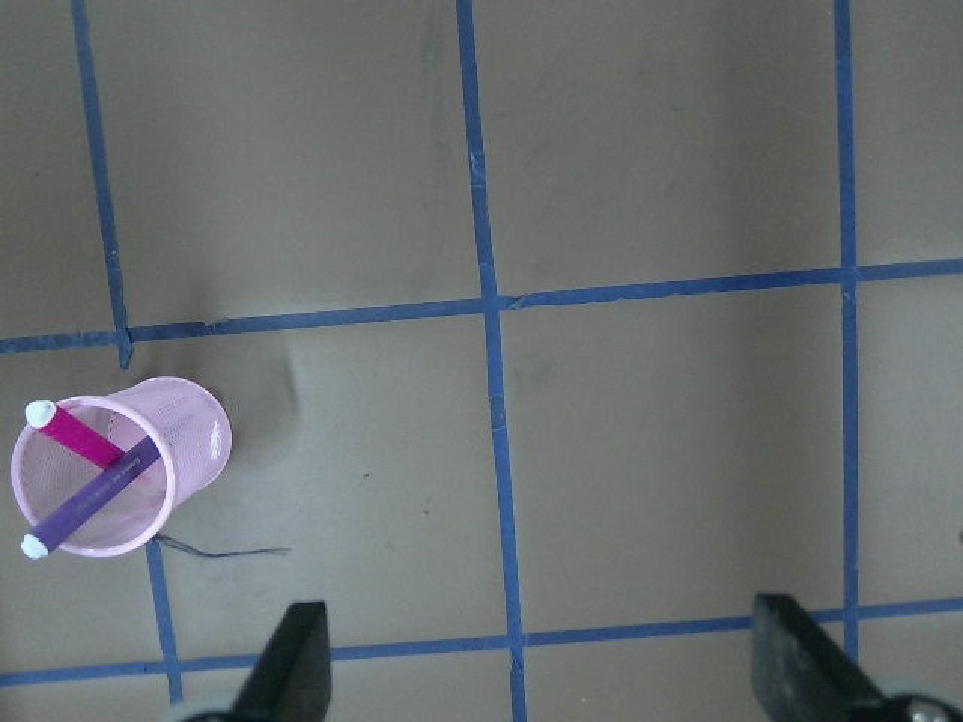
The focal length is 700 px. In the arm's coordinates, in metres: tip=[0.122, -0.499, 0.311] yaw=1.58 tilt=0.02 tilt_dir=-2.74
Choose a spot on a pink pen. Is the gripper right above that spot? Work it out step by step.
Pink pen: at (45, 414)
Spot straight below the gripper: (508, 414)
Error right in the picture ≈ -0.242 m
Error up in the picture ≈ 0.021 m
Picture right, in the arm's axes = (cos(yaw), sin(yaw)) = (cos(1.58), sin(1.58)) = (-0.009, 1.000)
Picture up, in the arm's axes = (-sin(yaw), cos(yaw)) = (-1.000, -0.009)
Move = error right × picture right + error up × picture up = -0.242 × (-0.009, 1.000) + 0.021 × (-1.000, -0.009) = (-0.019, -0.242) m
Target = tip + move = (0.122, -0.499) + (-0.019, -0.242) = (0.103, -0.741) m
Length of the move = √((-0.019)² + (-0.242)²) = 0.243 m
Lined up (within 0.02 m)? 0.243 ≥ 0.02, so no
